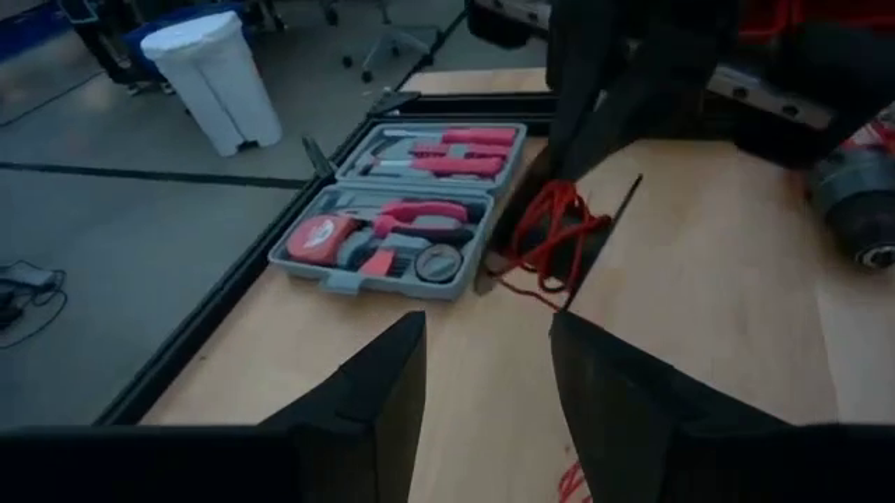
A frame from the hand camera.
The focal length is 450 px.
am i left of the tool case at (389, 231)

no

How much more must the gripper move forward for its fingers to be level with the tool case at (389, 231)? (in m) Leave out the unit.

0.324

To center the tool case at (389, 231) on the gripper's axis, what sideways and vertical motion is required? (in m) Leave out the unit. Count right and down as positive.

(-0.070, 0.073)

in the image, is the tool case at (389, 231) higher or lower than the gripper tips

higher

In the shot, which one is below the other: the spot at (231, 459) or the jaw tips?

the spot at (231, 459)

